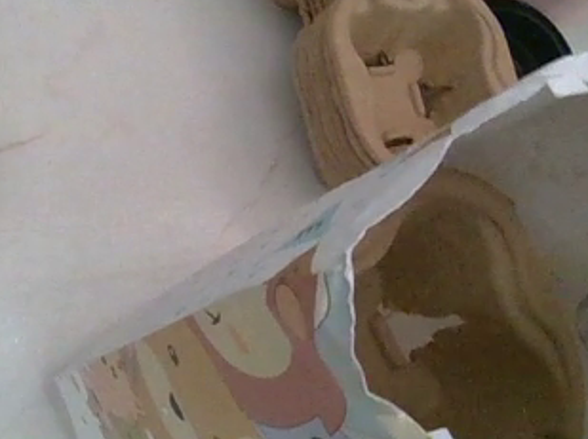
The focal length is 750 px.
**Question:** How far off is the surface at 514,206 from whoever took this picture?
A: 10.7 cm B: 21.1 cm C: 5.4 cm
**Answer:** B

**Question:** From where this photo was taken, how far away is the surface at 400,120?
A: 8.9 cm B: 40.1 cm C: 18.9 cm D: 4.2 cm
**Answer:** B

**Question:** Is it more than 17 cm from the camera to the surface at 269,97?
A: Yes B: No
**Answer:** A

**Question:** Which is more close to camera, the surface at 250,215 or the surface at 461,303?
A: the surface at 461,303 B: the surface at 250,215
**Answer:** A

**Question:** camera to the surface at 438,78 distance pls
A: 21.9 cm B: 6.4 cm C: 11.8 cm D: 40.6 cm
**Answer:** D

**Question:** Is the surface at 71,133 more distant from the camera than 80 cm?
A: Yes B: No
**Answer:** B

